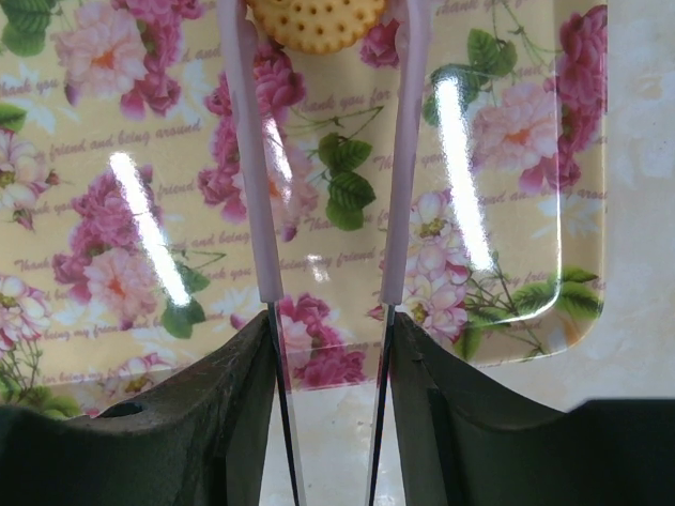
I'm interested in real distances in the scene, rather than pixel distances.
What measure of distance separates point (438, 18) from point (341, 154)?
0.182 ft

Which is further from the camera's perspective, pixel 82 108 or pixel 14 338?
pixel 14 338

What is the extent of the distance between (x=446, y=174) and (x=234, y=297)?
99mm

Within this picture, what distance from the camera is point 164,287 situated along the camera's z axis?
195 millimetres

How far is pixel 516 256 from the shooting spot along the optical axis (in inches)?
7.13

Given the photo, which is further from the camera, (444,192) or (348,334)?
(348,334)

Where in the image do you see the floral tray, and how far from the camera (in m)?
(56, 210), 0.186 m

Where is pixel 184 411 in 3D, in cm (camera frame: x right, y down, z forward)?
(-2.3, 2.4, 7.1)

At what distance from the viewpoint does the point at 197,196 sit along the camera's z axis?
179 mm

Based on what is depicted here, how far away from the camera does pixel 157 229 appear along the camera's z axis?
0.609 feet

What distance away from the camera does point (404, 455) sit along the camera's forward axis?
0.362 feet

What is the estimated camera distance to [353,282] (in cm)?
18.9

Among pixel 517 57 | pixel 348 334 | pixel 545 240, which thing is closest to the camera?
pixel 517 57

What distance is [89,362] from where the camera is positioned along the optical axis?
21.3cm

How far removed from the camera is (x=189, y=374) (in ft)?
0.303

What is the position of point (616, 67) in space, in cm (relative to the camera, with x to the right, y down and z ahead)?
(9.7, -6.5, 15.8)

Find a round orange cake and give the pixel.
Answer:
[317,17]

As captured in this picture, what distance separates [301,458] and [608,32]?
8.71 inches
